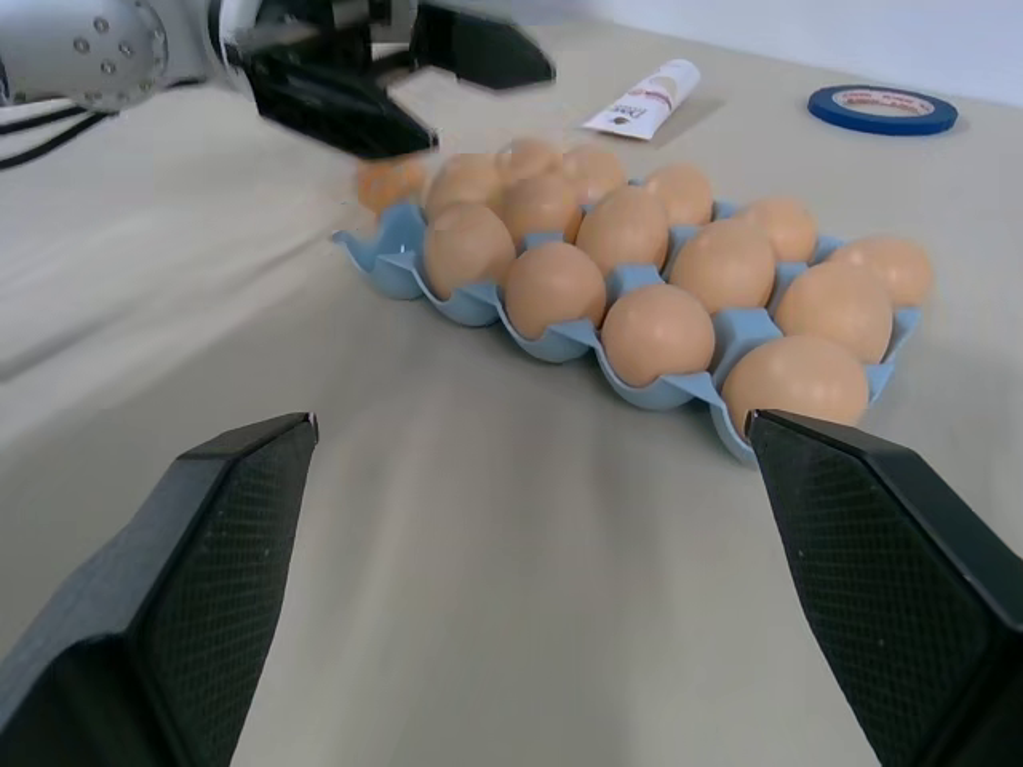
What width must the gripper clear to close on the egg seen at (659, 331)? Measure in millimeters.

39

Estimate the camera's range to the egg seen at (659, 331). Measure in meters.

0.227

